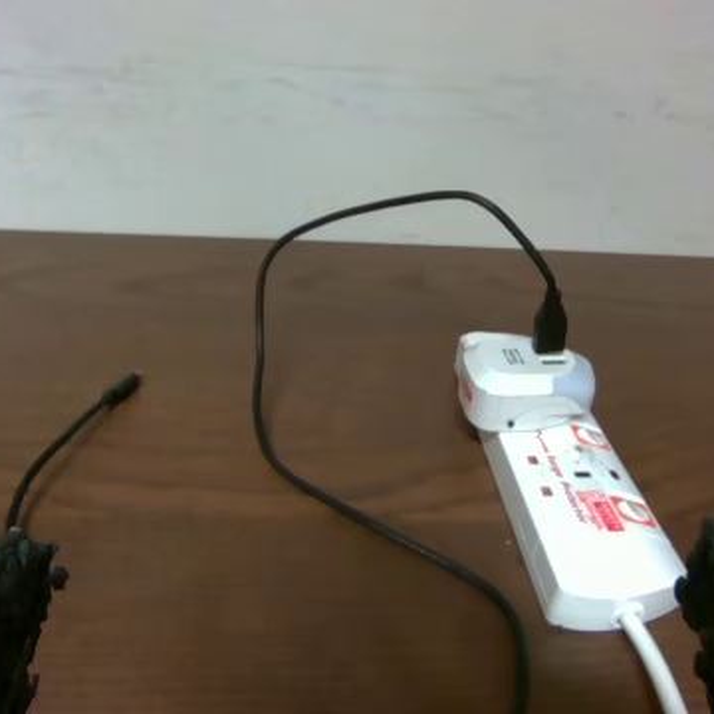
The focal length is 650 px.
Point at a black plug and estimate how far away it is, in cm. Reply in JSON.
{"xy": [552, 320], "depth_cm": 34.1}
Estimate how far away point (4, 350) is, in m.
0.43
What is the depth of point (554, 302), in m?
0.34
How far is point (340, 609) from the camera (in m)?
0.27
